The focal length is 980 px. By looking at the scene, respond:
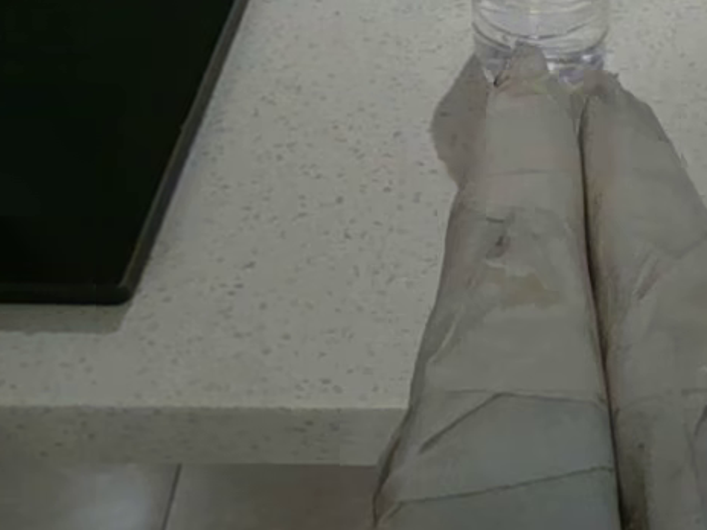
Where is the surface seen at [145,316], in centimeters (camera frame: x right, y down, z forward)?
(-7.7, 1.9, 39.5)

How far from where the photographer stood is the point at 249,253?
410 millimetres

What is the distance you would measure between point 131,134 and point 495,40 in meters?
0.17

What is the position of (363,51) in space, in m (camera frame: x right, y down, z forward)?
(0.007, -0.107, 0.491)

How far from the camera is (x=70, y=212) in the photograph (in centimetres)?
43.3

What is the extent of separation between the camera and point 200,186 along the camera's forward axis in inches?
17.28

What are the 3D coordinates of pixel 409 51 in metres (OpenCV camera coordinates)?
(0.030, -0.107, 0.487)

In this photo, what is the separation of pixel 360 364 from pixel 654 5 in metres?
0.26

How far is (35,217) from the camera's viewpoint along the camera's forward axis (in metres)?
0.43

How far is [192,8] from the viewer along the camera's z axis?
52.4 cm

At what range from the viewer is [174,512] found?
125.2 centimetres

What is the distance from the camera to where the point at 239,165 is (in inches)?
17.52

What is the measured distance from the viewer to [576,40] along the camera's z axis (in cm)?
43.0

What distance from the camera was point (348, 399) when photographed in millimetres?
359

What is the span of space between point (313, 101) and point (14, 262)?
148 mm
